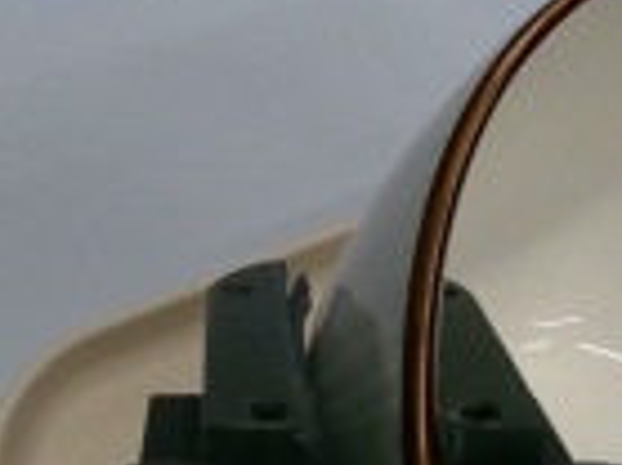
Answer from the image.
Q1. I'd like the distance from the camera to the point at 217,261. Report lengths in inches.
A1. 8

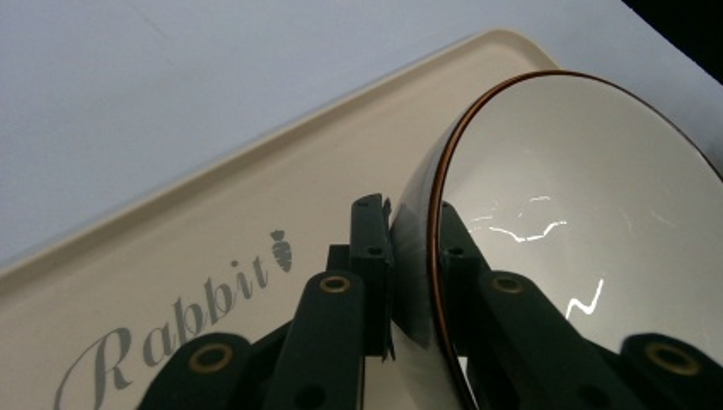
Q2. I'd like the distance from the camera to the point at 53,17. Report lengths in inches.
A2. 7

